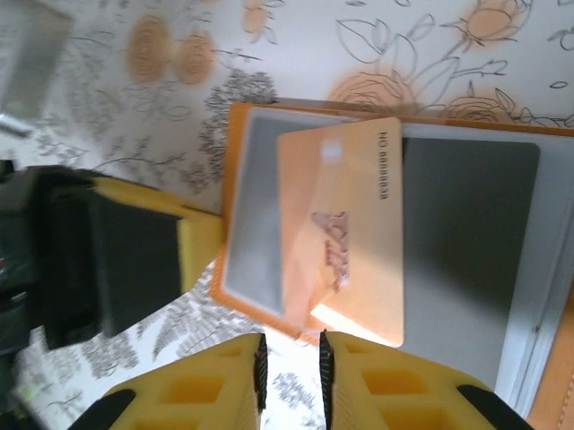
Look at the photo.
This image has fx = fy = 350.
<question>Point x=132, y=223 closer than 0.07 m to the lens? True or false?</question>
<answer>false</answer>
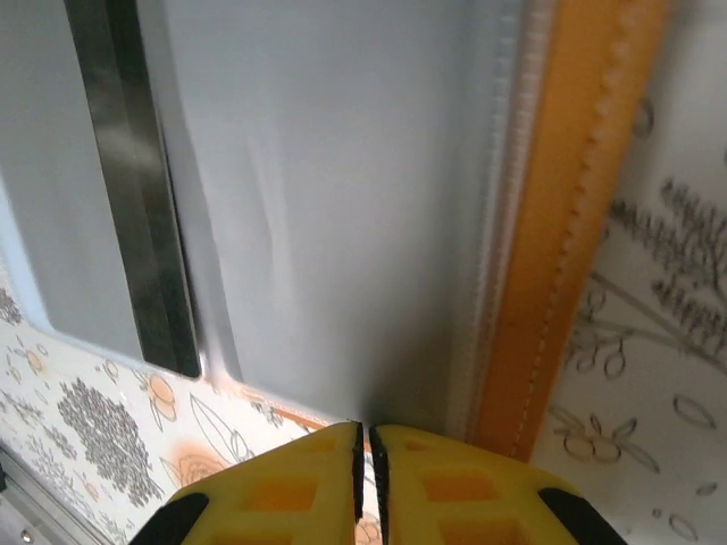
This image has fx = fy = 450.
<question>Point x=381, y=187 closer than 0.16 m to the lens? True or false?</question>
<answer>true</answer>
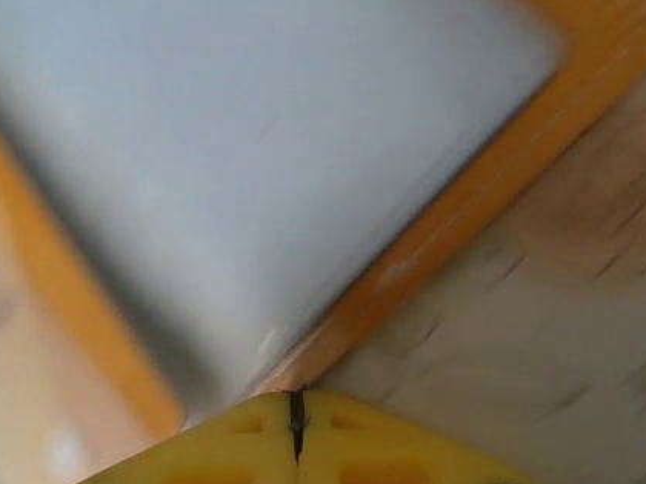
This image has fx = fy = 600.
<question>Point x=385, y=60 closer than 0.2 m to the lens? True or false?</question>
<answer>true</answer>
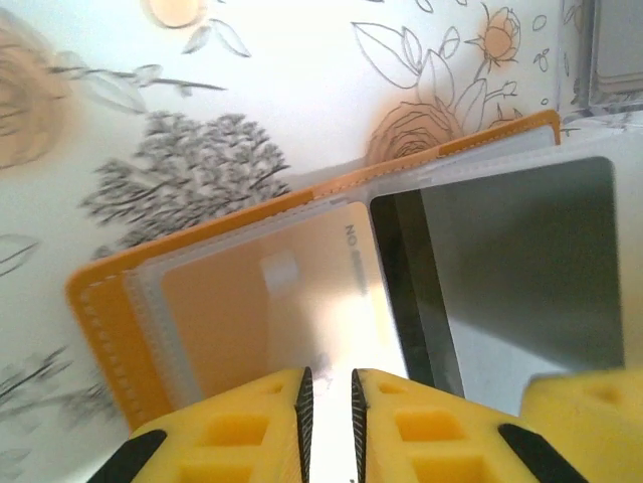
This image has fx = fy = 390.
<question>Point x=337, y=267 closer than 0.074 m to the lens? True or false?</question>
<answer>false</answer>
